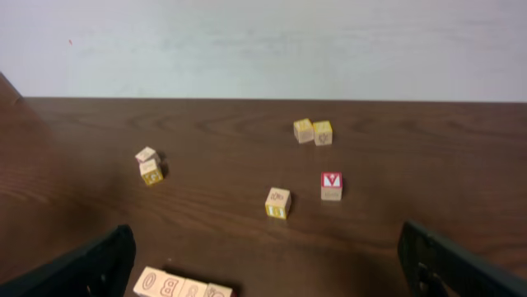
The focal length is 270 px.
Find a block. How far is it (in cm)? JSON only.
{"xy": [278, 198], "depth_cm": 38.5}
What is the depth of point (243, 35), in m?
0.536
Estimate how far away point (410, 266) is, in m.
0.088
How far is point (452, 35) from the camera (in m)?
0.441
